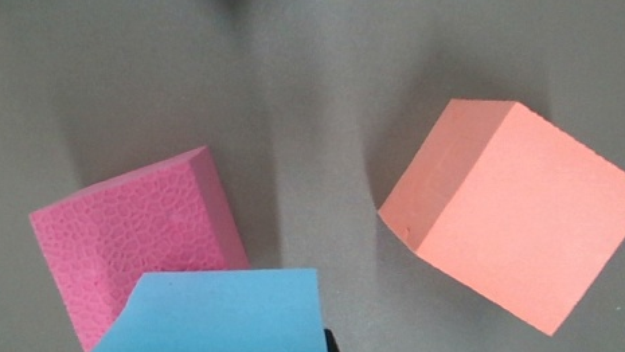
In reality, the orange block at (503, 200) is 0.080 m wide.
